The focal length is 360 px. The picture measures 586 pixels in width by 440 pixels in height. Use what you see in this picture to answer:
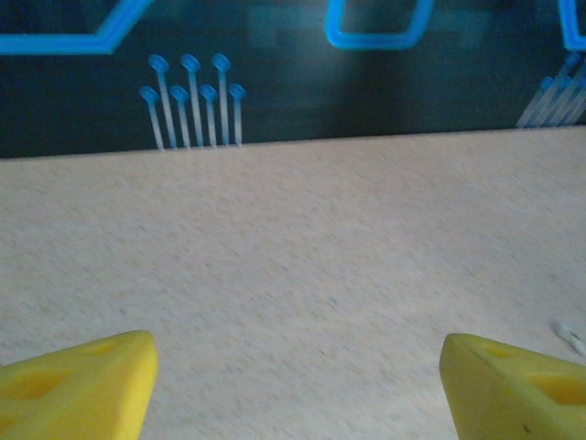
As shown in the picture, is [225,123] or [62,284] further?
[225,123]

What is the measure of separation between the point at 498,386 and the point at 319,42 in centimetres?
45.7

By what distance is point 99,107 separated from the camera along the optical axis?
1.473ft

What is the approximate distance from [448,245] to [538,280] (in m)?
0.109

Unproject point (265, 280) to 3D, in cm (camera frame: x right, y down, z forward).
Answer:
(-3.0, 6.6, 38.6)

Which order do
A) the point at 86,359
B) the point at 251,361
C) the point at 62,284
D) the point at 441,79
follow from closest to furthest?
the point at 86,359
the point at 251,361
the point at 62,284
the point at 441,79

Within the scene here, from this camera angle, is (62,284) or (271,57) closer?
(62,284)

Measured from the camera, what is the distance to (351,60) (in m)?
0.475

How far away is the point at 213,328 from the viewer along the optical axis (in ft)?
1.134

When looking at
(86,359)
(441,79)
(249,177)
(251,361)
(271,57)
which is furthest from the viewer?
(441,79)

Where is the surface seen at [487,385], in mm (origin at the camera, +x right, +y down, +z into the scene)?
(40, 34, 73)

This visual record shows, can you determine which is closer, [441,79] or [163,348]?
[163,348]

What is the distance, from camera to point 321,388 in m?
0.319

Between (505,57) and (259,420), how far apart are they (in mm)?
578

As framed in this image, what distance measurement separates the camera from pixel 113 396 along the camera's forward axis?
7.1cm

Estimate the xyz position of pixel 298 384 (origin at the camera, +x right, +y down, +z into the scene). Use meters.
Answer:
(0.005, 0.148, 0.319)

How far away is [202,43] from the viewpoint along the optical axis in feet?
1.375

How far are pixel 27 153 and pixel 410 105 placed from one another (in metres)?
0.553

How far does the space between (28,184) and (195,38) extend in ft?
0.913

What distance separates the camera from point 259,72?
0.461 metres

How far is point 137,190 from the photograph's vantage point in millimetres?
455

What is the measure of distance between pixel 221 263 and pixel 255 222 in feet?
0.232

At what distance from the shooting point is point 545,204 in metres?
0.507
